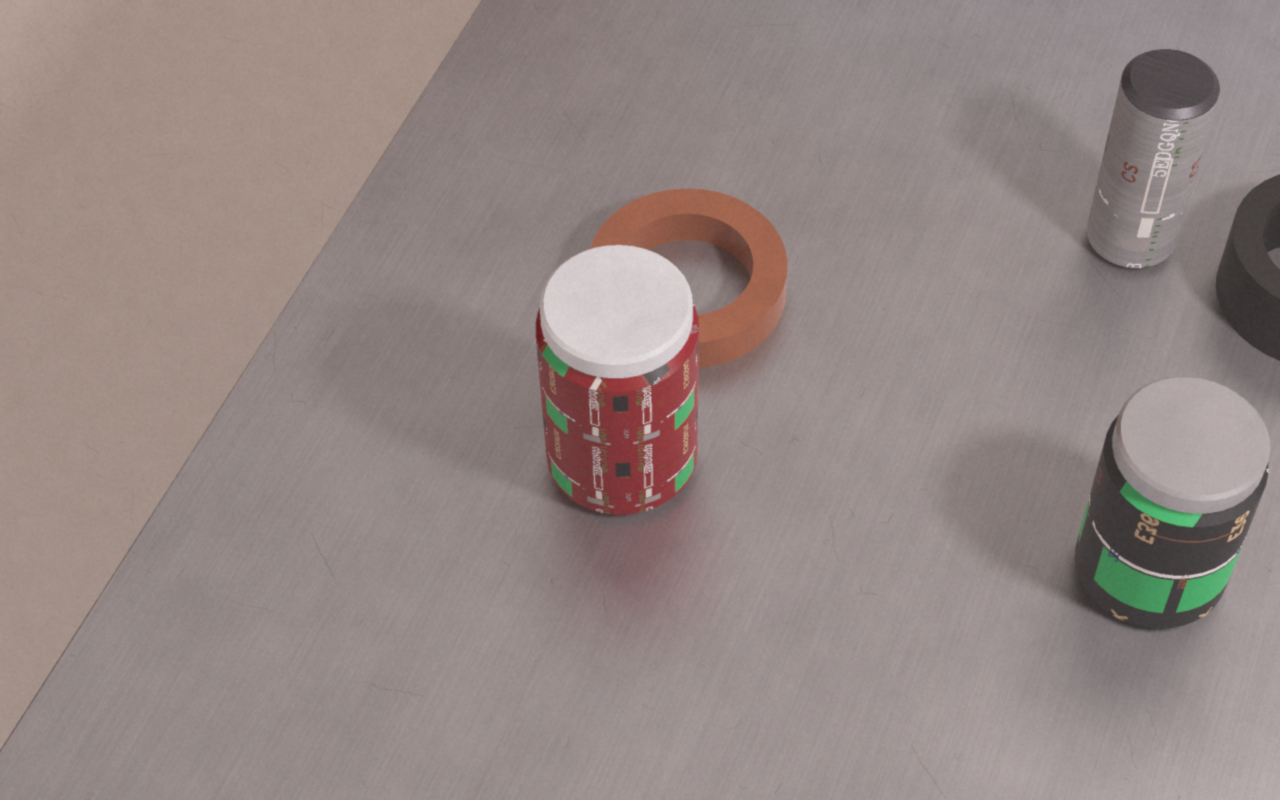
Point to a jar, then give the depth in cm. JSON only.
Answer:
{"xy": [1172, 501], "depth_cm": 103.8}

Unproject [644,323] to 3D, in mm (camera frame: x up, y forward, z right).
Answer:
(38, 1079, 2)

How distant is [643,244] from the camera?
127.8 centimetres

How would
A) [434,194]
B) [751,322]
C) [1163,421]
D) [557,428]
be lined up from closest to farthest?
1. [1163,421]
2. [557,428]
3. [751,322]
4. [434,194]

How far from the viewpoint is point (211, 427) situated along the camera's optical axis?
1.215 m

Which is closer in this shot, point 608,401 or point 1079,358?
point 608,401

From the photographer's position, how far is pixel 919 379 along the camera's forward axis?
1.227 meters

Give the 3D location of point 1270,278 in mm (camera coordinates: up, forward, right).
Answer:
(67, 1205, 350)

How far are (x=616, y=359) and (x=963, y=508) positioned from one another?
0.757 feet

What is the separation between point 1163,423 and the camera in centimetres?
105.6

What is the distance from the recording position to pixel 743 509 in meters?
1.178

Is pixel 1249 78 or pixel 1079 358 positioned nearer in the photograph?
pixel 1079 358

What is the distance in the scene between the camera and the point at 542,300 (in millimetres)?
1089

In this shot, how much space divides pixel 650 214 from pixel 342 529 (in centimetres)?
26.3

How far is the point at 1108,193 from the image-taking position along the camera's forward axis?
1235 millimetres

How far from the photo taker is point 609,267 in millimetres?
1100

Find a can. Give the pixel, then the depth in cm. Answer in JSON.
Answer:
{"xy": [1151, 157], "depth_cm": 119.2}

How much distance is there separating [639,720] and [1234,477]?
1.044 ft

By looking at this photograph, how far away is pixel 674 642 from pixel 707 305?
225mm
